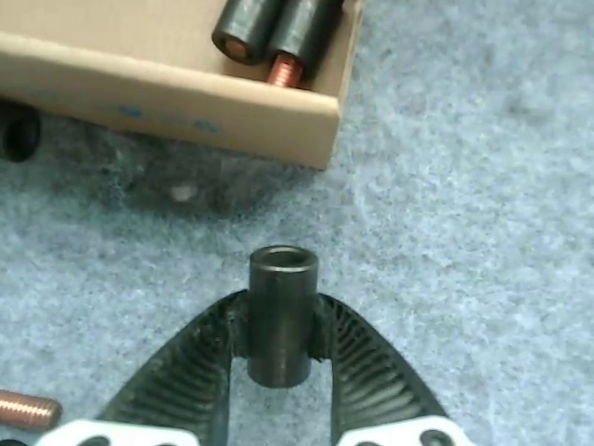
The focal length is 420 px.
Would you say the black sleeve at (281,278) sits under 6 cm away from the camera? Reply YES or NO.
NO
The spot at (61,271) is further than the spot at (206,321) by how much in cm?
3.7 cm
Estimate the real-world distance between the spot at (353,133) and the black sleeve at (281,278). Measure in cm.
6.8 cm
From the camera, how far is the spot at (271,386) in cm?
11.2 cm
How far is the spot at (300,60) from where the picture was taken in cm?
13.5 cm
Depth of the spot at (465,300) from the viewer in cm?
14.2 cm
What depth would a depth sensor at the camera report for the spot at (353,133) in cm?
14.8 cm
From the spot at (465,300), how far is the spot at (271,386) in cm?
7.2 cm
